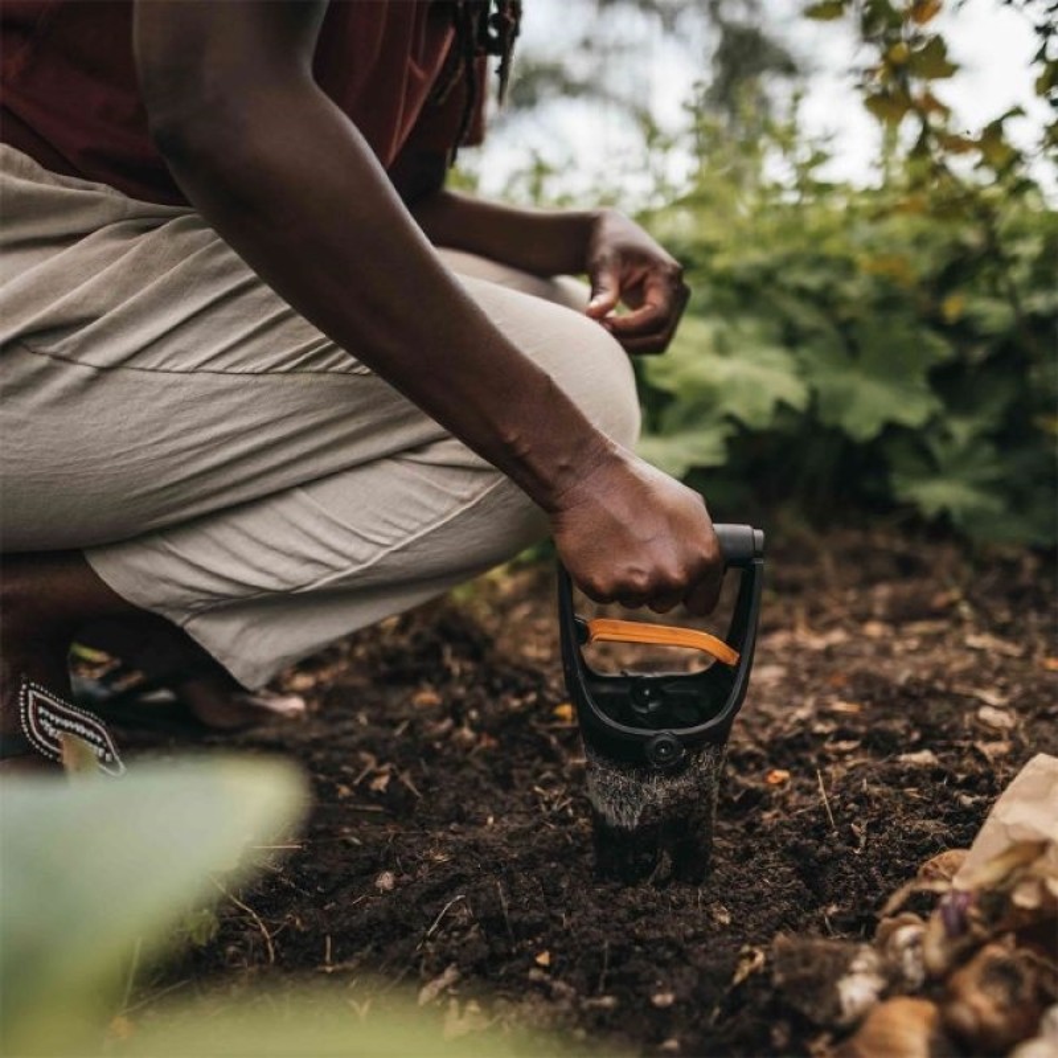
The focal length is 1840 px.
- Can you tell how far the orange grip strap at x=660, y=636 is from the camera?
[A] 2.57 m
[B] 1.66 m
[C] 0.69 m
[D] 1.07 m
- D
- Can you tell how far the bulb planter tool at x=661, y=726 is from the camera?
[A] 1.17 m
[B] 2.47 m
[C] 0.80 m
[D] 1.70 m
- A
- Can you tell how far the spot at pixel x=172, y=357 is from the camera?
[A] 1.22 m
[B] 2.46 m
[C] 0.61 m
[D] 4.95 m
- A
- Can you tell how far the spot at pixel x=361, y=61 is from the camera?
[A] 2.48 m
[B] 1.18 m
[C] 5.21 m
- B
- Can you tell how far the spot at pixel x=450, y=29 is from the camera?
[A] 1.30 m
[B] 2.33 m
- A
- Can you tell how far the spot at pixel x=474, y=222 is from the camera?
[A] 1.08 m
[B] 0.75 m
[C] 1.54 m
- C
